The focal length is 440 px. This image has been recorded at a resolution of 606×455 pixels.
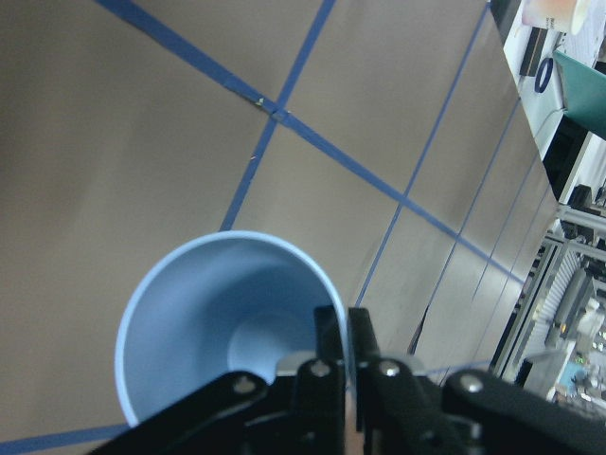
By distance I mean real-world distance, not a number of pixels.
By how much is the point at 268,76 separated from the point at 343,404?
0.242 meters

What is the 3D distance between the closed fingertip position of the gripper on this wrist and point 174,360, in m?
0.072

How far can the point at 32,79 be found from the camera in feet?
0.637

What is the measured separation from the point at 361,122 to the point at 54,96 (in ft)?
0.825

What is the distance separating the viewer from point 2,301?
0.716 ft

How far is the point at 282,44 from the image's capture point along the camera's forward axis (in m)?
0.293

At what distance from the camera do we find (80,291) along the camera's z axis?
24.8 centimetres

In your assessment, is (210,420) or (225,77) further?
(225,77)

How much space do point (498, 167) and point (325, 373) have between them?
692 millimetres

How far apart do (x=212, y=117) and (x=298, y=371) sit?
0.659 ft

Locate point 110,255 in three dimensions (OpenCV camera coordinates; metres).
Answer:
(-0.115, 0.017, 0.253)

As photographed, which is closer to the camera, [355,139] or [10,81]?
[10,81]

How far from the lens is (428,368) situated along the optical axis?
81.8 centimetres

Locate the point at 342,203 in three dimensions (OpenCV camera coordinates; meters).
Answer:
(0.029, -0.021, 0.415)

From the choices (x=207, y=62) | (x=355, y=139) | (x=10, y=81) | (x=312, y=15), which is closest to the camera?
(x=10, y=81)

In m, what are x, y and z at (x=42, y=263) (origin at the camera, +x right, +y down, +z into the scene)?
(-0.138, 0.020, 0.227)

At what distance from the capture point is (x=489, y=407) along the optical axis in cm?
9.6

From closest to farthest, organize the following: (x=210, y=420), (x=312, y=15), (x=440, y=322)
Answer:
(x=210, y=420), (x=312, y=15), (x=440, y=322)

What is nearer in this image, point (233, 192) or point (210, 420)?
point (210, 420)

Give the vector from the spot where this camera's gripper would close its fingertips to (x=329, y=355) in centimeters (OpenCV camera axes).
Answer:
(-0.6, -0.3, -3.7)

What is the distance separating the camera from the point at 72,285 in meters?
0.243

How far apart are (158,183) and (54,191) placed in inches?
2.24

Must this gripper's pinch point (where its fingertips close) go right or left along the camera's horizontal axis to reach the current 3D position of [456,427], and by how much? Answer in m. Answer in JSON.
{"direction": "right", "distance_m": 0.021}

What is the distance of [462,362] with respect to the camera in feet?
3.319

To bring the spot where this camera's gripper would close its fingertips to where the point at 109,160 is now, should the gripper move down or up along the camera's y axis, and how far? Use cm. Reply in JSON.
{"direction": "up", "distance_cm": 7.3}

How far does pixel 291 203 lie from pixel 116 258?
14.5 centimetres

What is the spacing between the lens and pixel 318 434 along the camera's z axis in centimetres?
8.1
